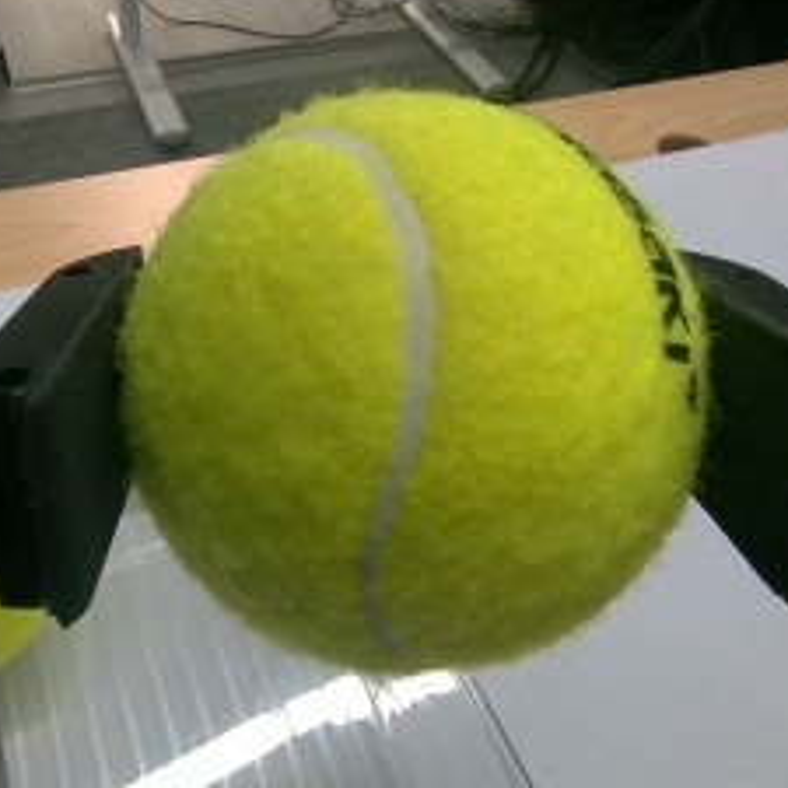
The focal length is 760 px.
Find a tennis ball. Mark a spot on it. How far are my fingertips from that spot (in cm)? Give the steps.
Where the fingertips would meet: at (383, 334), depth ≈ 10.8 cm
Tennis ball: at (415, 323), depth ≈ 7.4 cm
Ahead = object depth - fingertip depth = 7.4 - 10.8 = -3.4 cm
Right of the fingertips ≈ 0.2 cm
Down from the fingertips ≈ 0.0 cm
Total distance = √(ahead² + right² + down²) = √((-3.4)² + 0.2² + 0.0²) = 3.4 cm
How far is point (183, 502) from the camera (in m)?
0.09
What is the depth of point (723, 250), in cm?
41.4
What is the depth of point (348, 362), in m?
0.07
